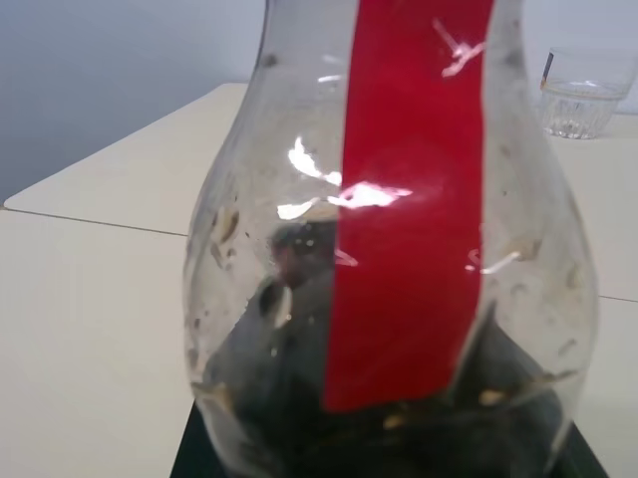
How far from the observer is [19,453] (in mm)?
125

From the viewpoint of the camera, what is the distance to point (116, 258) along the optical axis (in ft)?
0.704

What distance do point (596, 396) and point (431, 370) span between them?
0.357 ft

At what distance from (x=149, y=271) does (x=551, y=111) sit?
42.2cm

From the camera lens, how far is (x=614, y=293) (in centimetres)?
19.7

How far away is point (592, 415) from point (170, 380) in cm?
15.9

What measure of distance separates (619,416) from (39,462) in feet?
0.659

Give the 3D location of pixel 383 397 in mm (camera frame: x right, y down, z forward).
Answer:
(12, 29, 72)

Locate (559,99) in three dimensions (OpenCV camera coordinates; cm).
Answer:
(24.9, -14.8, 40.2)

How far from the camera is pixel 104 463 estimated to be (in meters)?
0.123

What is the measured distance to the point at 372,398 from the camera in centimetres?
7.2

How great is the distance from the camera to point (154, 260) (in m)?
0.214

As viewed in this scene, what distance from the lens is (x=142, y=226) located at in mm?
242

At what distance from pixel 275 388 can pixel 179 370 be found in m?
0.083

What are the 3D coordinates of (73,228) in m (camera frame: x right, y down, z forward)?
(-0.151, -0.008, 0.239)

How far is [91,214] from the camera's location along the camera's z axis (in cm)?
25.3

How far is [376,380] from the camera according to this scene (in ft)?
0.273
